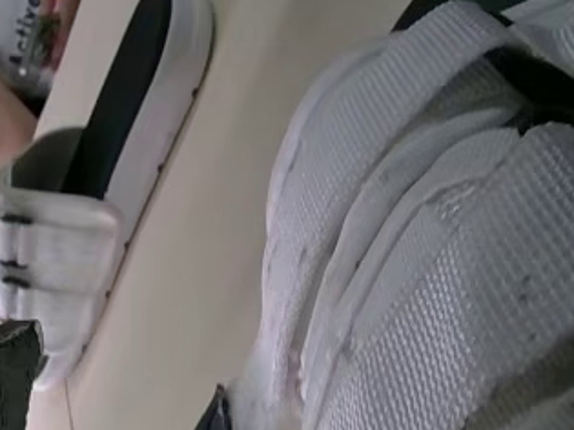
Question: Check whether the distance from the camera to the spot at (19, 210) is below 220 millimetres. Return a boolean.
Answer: False

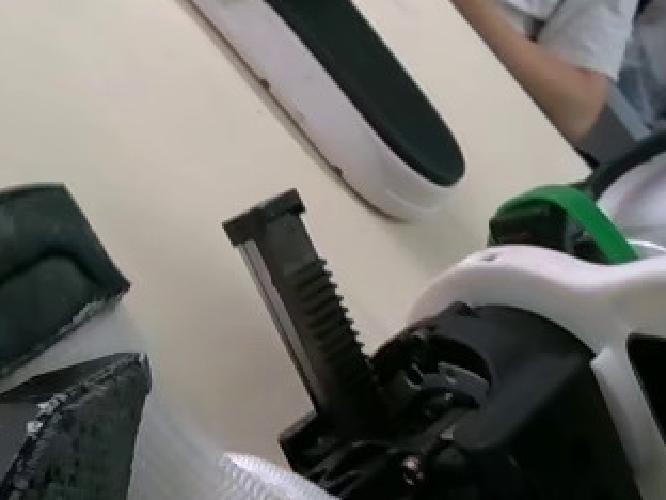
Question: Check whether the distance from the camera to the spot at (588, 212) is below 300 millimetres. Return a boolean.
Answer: True

